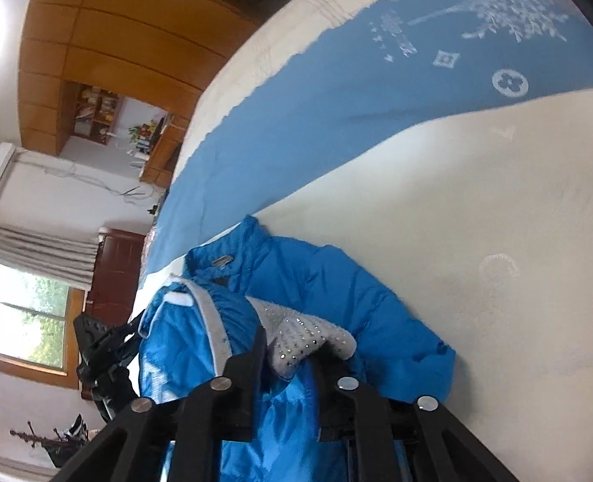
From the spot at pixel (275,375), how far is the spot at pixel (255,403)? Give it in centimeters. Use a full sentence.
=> The straight-line distance between the spot at pixel (275,375) and the spot at pixel (255,403) is 2.5 cm.
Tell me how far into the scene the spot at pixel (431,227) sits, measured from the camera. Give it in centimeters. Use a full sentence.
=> The photo places the spot at pixel (431,227) at a depth of 14.0 cm.
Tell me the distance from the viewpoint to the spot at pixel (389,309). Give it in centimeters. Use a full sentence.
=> The spot at pixel (389,309) has a depth from the camera of 14.0 cm.
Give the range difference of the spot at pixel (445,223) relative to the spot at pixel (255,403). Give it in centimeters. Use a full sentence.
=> The additional distance from the camera to the spot at pixel (445,223), beyond the spot at pixel (255,403), is 6.6 cm.
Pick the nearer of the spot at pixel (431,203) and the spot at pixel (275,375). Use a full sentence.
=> Of the spot at pixel (275,375) and the spot at pixel (431,203), the one nearer the lens is the spot at pixel (275,375).
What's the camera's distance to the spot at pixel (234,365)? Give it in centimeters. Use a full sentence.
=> The z-distance from the camera to the spot at pixel (234,365) is 8.7 cm.
